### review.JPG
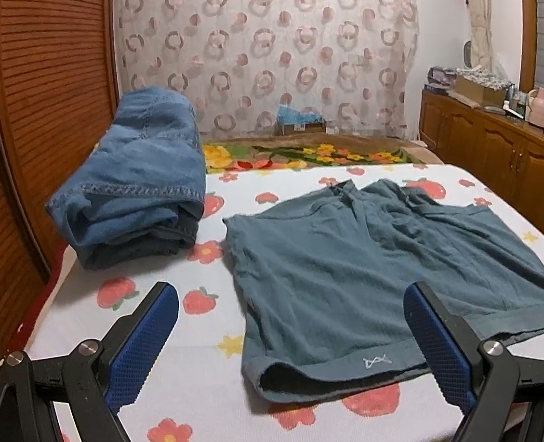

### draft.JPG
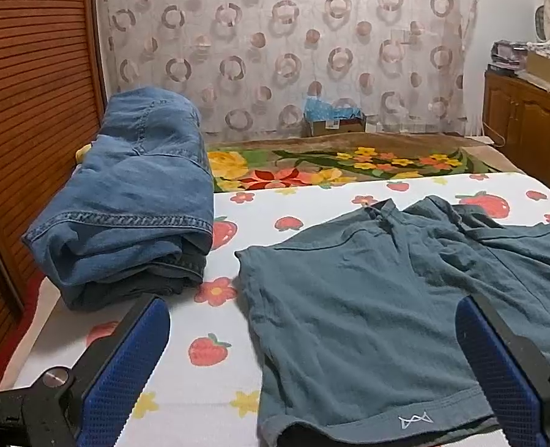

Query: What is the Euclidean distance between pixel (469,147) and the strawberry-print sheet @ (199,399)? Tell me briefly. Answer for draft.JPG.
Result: Close to 1542 millimeters.
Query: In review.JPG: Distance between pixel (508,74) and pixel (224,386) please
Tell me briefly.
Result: Close to 2325 millimeters.
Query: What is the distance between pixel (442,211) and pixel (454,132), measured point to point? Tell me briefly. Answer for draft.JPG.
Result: About 1978 millimeters, straight-line.
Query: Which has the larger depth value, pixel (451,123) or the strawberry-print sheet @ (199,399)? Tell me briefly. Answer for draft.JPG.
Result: It's pixel (451,123).
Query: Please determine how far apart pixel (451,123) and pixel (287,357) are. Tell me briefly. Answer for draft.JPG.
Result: The distance is about 2243 millimeters.
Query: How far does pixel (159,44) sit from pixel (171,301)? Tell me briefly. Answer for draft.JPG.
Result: I get 2008 millimeters.
